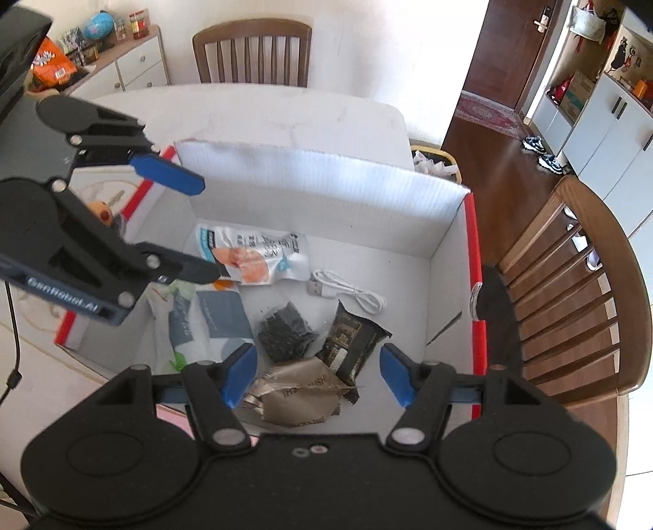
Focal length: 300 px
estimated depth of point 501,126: 195 cm.
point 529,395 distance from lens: 6 cm.
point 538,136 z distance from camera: 181 cm.
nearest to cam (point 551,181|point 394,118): Point 394,118.
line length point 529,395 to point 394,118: 52 cm.
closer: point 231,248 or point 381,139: Point 231,248.
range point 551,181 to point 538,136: 47 cm.
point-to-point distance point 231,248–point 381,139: 30 cm.
